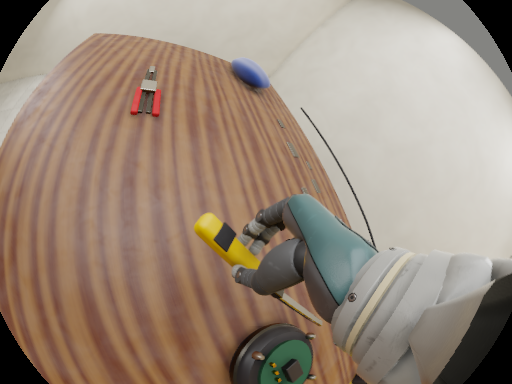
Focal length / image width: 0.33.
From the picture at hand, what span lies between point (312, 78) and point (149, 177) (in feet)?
6.298

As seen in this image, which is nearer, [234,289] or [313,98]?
[234,289]

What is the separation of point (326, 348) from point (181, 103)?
2.681ft

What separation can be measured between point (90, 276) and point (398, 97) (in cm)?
185.1

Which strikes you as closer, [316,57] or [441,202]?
[441,202]

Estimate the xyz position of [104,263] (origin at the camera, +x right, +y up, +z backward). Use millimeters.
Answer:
(-224, -106, -164)

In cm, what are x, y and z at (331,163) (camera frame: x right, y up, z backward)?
(70.3, 26.5, -146.5)

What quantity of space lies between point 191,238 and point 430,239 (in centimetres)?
156.6

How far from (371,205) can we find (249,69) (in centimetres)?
132.3

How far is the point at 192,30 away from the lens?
1065mm

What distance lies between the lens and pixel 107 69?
286mm

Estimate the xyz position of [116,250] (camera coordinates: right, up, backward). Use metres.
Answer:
(-0.212, -0.089, -0.186)

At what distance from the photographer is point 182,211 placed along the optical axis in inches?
11.39

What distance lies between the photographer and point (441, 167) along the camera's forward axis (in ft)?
2.330

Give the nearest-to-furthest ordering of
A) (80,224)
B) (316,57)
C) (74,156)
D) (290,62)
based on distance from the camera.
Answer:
(80,224) → (74,156) → (316,57) → (290,62)

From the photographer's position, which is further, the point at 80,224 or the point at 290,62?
the point at 290,62

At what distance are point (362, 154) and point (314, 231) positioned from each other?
147.8cm

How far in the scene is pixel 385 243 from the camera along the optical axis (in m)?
1.082

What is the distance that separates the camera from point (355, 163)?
128.8 centimetres

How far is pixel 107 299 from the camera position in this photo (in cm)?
14.1

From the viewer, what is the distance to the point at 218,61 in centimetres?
74.3

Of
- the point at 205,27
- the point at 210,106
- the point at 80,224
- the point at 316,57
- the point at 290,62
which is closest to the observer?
the point at 80,224

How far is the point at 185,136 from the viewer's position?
37.3 cm
